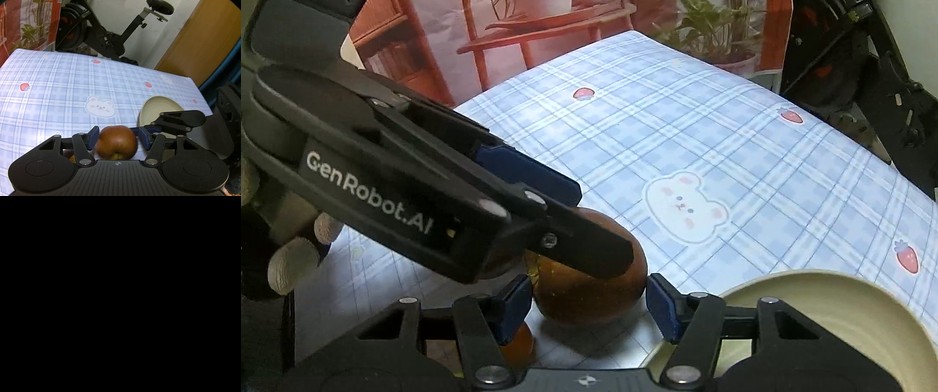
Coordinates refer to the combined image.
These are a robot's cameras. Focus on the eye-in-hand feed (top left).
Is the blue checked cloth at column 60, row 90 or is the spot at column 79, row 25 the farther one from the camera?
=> spot at column 79, row 25
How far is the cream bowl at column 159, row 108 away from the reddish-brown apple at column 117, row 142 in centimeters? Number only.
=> 18.7
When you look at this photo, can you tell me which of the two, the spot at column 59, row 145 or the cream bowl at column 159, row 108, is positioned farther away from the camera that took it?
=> cream bowl at column 159, row 108
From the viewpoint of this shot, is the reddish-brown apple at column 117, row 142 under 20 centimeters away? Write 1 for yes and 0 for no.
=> 1
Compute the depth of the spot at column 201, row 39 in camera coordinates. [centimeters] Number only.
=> 41.0
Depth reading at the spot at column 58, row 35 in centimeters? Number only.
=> 83.7
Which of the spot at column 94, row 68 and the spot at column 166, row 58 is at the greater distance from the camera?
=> spot at column 166, row 58
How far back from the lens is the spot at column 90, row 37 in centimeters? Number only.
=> 86.2
